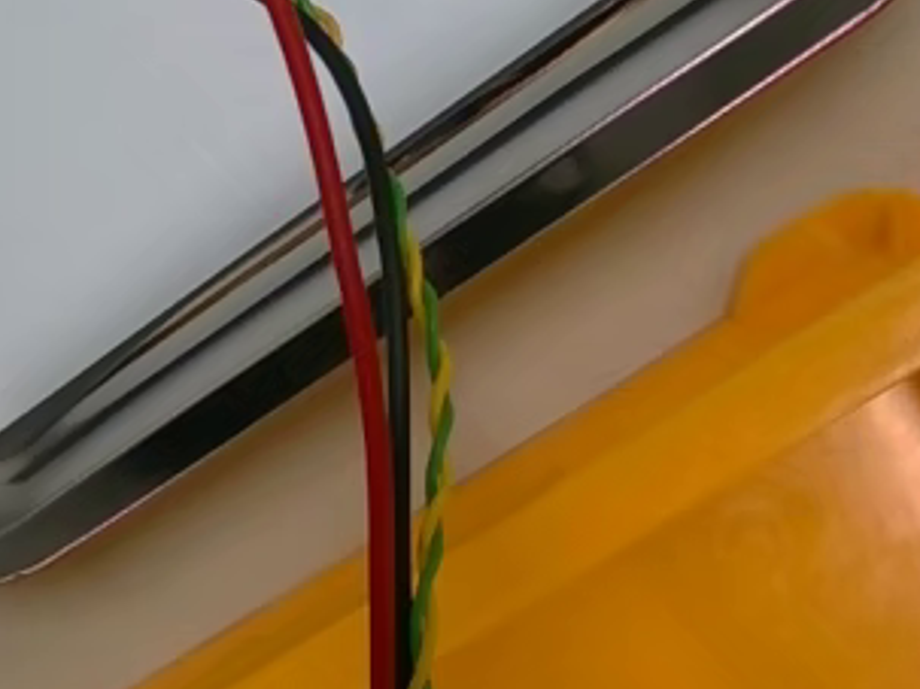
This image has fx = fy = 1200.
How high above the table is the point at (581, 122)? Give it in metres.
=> 0.027 metres
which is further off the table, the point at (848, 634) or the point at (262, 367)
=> the point at (262, 367)
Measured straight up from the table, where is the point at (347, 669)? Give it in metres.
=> 0.066 metres
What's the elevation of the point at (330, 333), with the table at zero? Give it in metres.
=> 0.033 metres
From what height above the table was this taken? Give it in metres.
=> 0.246 metres
